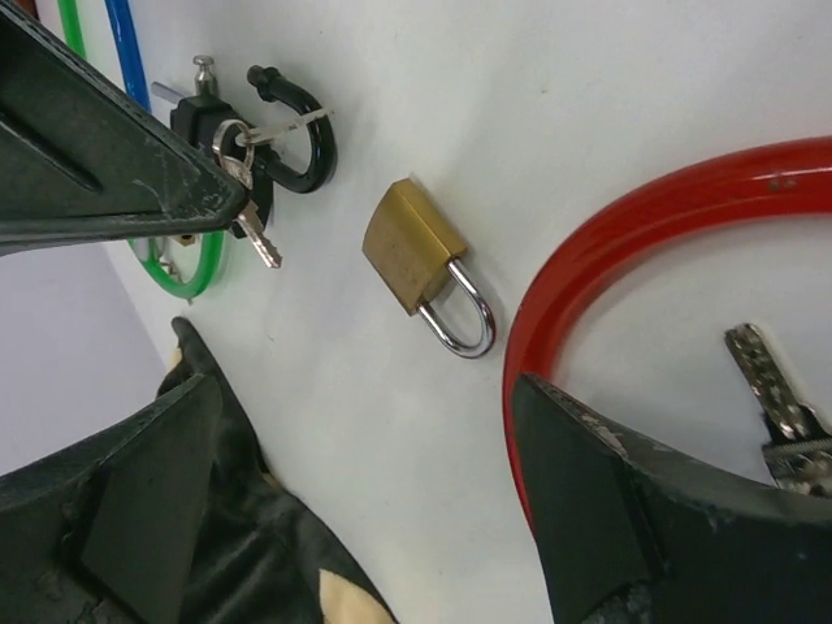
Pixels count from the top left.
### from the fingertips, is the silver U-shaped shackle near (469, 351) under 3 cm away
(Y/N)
N

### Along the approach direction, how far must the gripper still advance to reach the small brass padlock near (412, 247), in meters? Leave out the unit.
0.048

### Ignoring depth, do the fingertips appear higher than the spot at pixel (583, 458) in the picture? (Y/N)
Y

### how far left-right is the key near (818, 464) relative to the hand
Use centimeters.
right 8.9

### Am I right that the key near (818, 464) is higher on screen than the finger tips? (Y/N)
N

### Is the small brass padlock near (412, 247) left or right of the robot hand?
right

